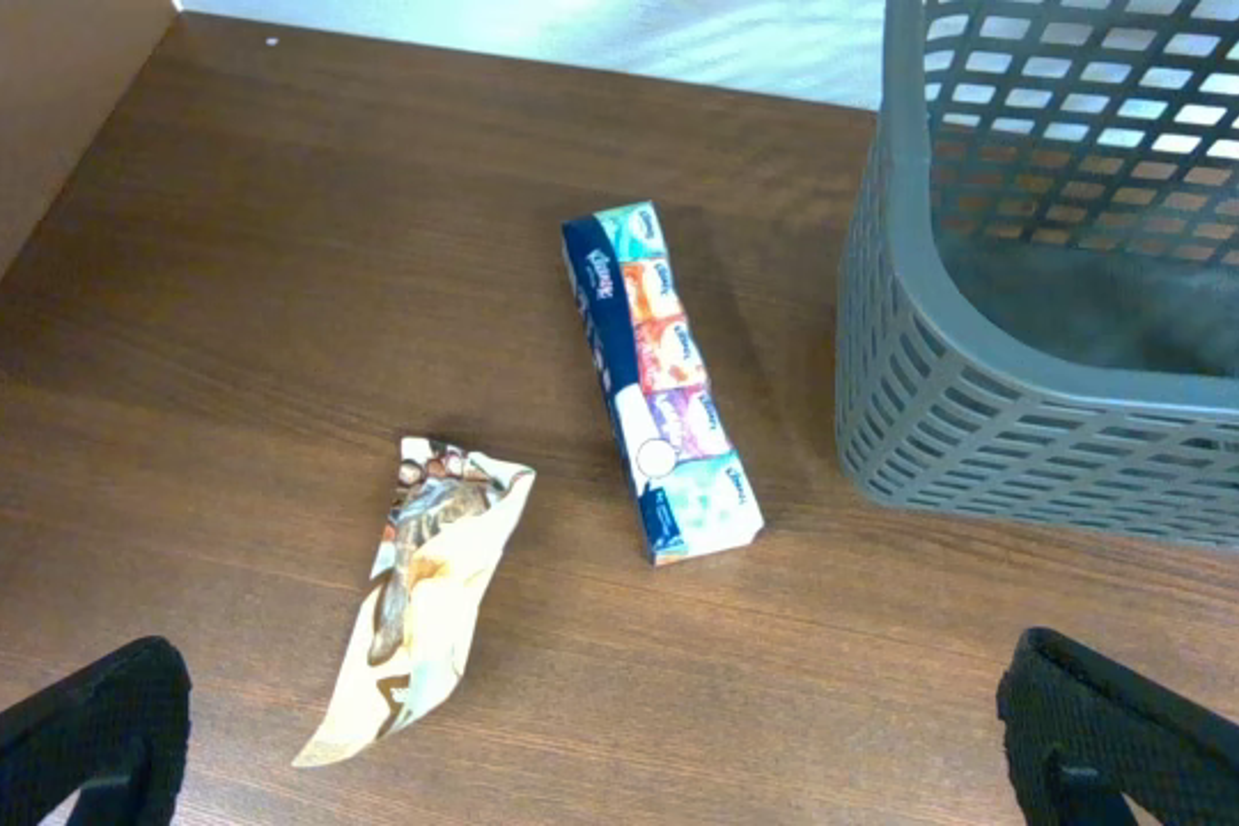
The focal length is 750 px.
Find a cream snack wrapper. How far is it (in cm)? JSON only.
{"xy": [462, 492], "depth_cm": 47.9}
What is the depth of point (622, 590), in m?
0.51
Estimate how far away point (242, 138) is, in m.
0.68
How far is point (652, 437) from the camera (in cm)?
49.2
